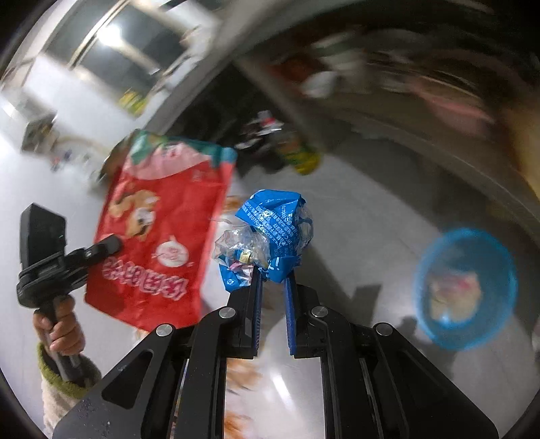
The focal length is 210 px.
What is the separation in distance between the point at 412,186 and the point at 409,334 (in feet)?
1.70

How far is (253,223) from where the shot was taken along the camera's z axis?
0.10 m

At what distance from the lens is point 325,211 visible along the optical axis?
2.882 feet

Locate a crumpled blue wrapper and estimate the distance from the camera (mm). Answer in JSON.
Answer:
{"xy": [273, 233], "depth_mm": 99}

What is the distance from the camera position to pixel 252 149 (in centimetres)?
111.7

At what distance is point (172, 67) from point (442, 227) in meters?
1.94

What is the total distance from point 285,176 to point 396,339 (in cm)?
114.4

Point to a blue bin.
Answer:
(467, 289)

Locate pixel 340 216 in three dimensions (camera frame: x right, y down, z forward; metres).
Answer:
(0.269, -0.016, 0.814)

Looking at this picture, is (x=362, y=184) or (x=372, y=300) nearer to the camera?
(x=372, y=300)

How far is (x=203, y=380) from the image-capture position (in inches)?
1.64

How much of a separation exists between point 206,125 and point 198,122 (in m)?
0.06

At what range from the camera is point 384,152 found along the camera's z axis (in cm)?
78.3

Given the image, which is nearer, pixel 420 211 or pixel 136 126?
pixel 420 211

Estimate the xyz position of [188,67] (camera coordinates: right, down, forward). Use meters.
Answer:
(-0.628, -1.118, 1.106)

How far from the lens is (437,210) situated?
1.781ft

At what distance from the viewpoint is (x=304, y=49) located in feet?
2.15

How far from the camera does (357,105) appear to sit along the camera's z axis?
49.1cm

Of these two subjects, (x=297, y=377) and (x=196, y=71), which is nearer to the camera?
(x=297, y=377)
